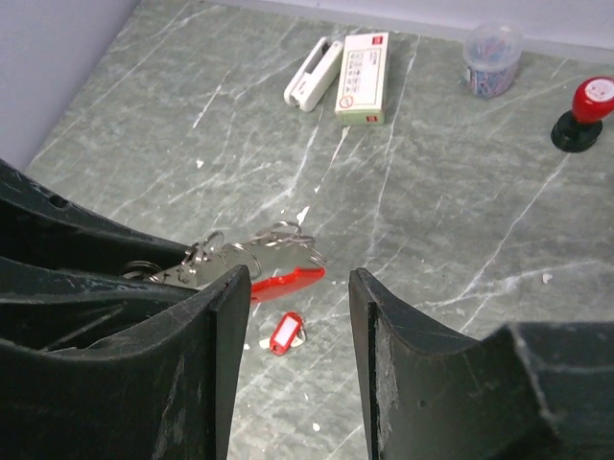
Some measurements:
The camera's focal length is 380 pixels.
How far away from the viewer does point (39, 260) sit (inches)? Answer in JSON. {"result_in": 7.5}
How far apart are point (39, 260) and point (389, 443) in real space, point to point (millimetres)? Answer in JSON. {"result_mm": 193}
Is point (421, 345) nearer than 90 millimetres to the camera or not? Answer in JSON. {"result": true}
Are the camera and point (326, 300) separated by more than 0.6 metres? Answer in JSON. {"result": false}
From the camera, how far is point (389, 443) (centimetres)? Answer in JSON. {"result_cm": 8.2}
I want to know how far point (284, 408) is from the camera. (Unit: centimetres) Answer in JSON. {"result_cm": 38.6}
